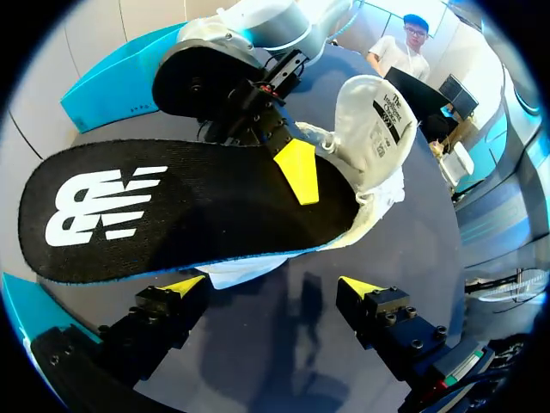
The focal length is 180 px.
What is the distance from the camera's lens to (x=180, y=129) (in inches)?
9.88

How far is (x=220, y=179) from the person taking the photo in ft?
0.267

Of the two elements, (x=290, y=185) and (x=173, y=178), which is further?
(x=290, y=185)

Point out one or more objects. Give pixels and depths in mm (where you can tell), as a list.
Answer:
- teal shoebox (121, 72)
- dark table (284, 362): 147 mm
- black insole (173, 216): 62 mm
- white shoe (378, 176)

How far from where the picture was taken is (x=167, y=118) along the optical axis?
261 millimetres

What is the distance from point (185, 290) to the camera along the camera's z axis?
0.081 m

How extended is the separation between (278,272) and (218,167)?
0.454ft

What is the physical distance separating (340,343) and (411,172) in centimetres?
31.3

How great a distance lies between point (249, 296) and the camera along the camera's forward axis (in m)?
0.174

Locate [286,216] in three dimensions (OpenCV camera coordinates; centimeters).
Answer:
(0.7, 0.3, 9.6)

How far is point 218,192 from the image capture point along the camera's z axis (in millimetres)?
78

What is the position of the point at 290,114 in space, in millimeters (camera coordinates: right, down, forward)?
(30, -168, 284)

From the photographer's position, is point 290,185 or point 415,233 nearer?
point 290,185

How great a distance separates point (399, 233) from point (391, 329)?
0.725 feet

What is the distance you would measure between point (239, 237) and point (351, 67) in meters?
0.683

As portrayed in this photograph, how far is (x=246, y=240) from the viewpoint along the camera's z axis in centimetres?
7.8

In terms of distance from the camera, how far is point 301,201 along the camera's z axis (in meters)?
0.106

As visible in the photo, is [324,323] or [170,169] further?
[324,323]
